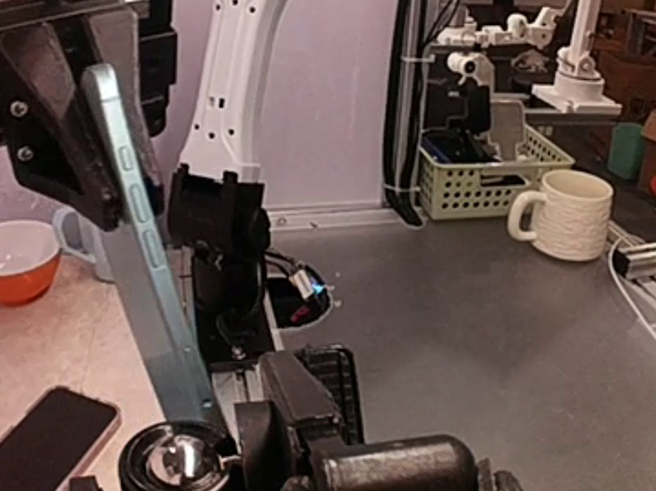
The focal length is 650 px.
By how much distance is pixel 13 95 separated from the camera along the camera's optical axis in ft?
0.677

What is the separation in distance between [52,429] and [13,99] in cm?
35.2

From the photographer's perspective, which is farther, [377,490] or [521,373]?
[521,373]

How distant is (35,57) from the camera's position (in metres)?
0.198

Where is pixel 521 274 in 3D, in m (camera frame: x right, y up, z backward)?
(0.224, -0.036, -0.729)

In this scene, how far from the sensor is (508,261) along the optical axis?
75.6cm

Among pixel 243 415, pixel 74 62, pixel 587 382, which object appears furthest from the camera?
pixel 587 382

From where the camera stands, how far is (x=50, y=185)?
221 mm

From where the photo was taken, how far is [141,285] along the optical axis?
205mm

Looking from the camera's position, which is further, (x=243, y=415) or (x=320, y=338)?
(x=320, y=338)

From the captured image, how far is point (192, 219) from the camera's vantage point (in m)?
0.565

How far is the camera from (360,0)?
0.746 m

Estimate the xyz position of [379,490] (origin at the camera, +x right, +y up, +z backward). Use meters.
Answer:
(0.006, -0.034, -0.085)

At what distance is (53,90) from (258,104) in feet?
1.207

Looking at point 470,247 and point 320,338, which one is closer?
point 320,338

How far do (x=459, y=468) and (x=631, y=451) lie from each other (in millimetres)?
474

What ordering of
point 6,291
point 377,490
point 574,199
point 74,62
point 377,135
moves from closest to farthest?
point 377,490, point 74,62, point 6,291, point 574,199, point 377,135

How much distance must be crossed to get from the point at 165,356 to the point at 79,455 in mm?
304

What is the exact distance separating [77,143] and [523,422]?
1.453 feet

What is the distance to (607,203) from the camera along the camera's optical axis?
731mm

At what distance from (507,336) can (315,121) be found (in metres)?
0.368

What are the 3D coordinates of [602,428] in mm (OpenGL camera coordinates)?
(231, -162, -506)

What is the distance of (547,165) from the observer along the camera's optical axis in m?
0.822
